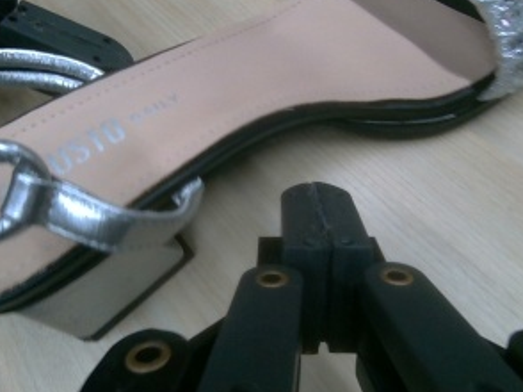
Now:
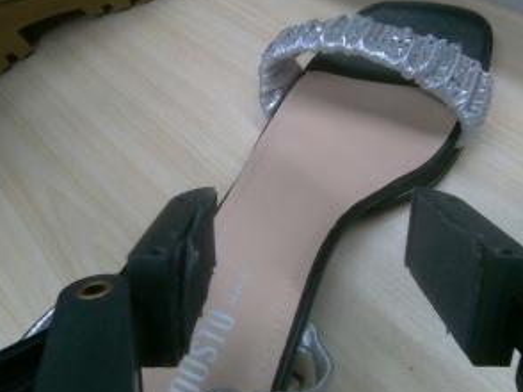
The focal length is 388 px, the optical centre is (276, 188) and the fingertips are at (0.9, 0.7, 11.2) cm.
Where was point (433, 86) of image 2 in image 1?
[481, 0]
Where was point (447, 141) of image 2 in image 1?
[471, 87]
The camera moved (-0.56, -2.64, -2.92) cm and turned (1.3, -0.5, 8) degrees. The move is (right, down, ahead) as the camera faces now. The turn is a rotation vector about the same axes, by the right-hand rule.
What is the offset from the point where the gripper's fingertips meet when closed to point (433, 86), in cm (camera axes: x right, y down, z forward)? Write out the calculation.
Match in image 1: (481, 0)
Lens distortion: small
Without the rotation = (481, 0) rotated by (-1.3, 0.5, -8) degrees = (456, -17)
Disparity in y = -17 − 86 = -103 px
Pixels from centre = -17 − 188 = -205 px
Depth = (focal length × move down − pixels from centre × move ahead) ÷ disparity = (388 × (-2.64) − (-205) × (-2.92)) ÷ (-103) = (-1024.32 − 598.6) ÷ (-103) = -1622.92 ÷ (-103) = 15.8 cm
Right of the camera = (x − centre x) × depth ÷ focal length = (433 − 276) × 15.8 ÷ 388 = 6.4 cm
Down from the camera = (y − centre y) × depth ÷ focal length = (86 − 188) × 15.8 ÷ 388 = -4.2 cm
From the fingertips = (right, down, depth) − fingertips = (6.4, -4.2, 15.8) − (0.9, 0.7, 11.2) = (5.5, -4.9, 4.6) cm
Between the fingers? no
